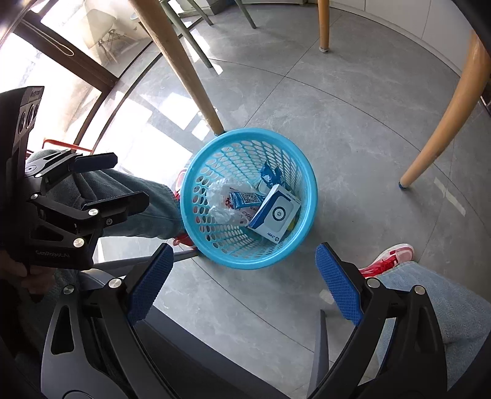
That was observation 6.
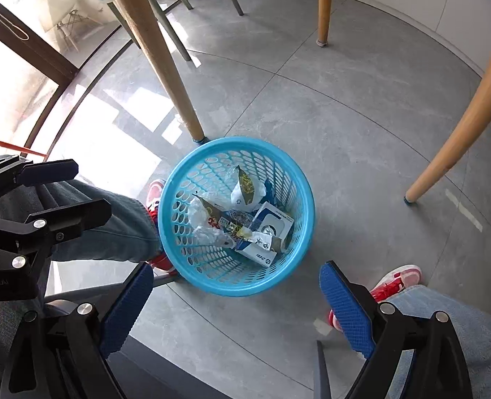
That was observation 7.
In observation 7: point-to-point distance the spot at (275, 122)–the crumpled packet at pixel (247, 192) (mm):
319
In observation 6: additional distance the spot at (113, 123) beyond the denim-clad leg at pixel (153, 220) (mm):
614
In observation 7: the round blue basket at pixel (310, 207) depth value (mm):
331
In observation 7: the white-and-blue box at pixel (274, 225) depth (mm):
451
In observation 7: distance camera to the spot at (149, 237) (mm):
453
